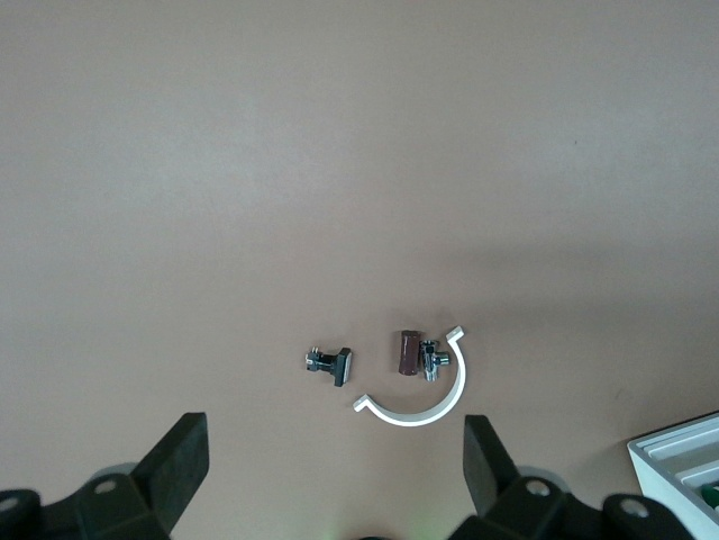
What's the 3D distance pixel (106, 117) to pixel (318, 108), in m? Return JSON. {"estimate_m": 0.30}
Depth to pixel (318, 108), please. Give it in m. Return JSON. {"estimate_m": 0.60}
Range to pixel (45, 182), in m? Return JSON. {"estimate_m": 0.62}
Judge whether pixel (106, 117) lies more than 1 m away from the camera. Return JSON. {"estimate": false}
